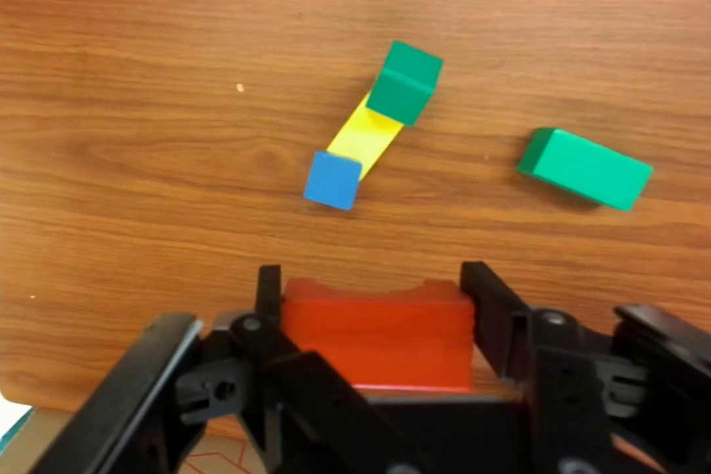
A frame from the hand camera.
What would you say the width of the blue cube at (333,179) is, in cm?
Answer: About 2.9 centimetres.
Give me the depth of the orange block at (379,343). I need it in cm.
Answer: 15.3 centimetres from the camera.
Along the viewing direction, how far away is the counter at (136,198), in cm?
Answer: Its depth is about 34.8 centimetres.
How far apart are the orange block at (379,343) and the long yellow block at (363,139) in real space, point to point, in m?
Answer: Approximately 0.183 metres.
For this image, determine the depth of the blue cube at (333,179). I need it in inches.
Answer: Estimated at 11.2 inches.
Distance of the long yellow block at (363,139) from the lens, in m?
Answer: Around 0.308 metres.
